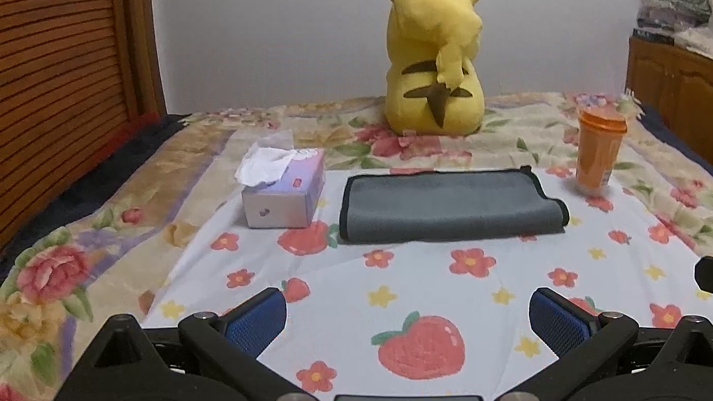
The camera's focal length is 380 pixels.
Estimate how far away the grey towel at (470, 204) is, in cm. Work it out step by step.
Actual span ≈ 30.1 cm
Endpoints: (339, 212), (560, 200)
Apparent span = √((560 − 339)² + (212 − 200)²) = 221 px
Depth = focal length × actual span / apparent span = 380 × 30.1 / 221 = 51.8 cm
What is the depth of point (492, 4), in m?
1.64
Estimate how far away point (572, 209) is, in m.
0.54
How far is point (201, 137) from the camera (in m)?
0.81
